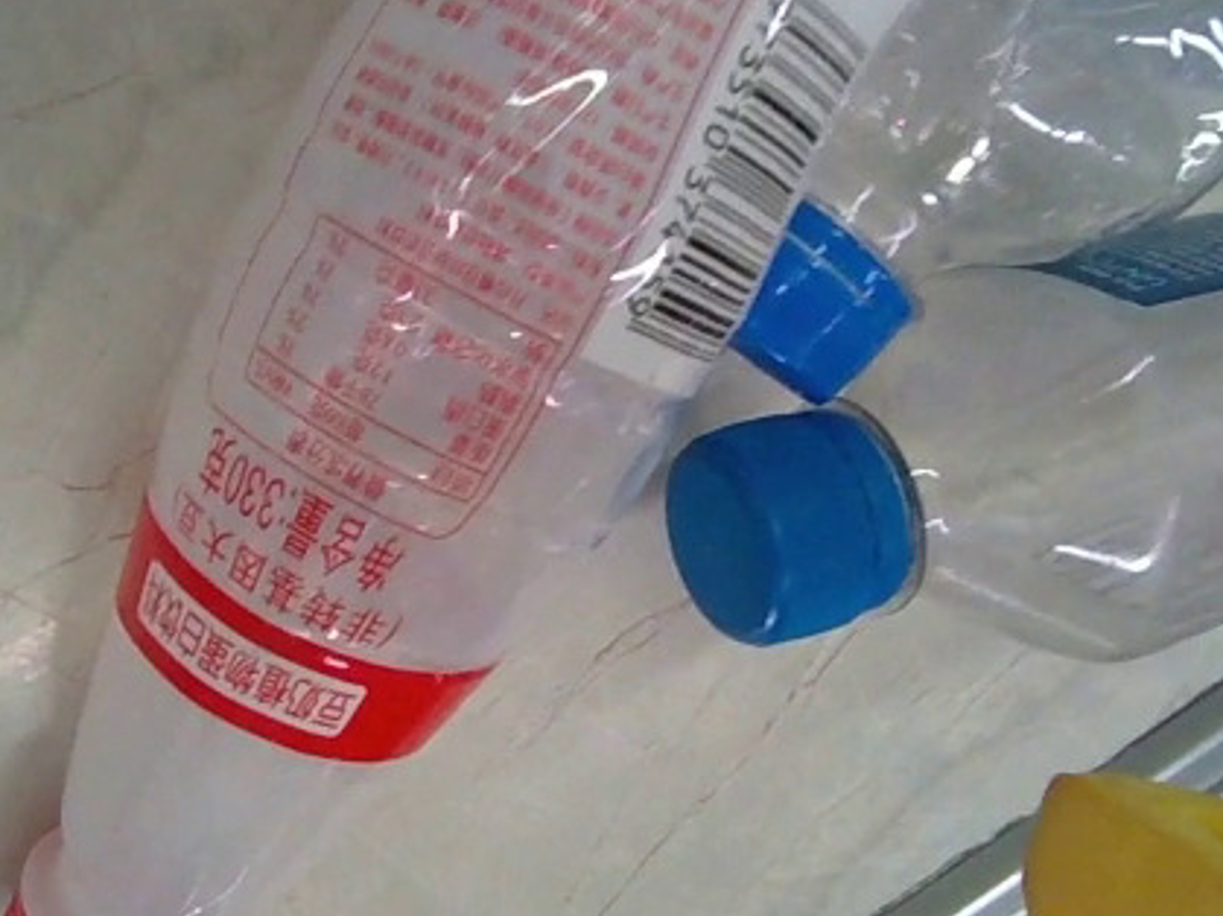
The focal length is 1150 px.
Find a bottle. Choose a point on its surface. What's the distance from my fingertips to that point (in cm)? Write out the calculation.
Where the fingertips would meet: at (451, 839), depth: about 9.3 cm
Bottle: at (1122, 447), depth: about 14.8 cm
Forward = object depth - fingertip depth = 14.8 - 9.3 = 5.5 cm
Right of the fingertips: about 8.8 cm
Down from the fingertips: about -3.0 cm
Straight-line distance = sqrt(forward^2 + right^2 + down^2) = sqrt(5.5^2 + 8.8^2 + (-3.0)^2) = 10.8 cm
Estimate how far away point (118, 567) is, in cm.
15.6
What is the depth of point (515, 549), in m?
0.117
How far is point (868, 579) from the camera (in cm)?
14.8
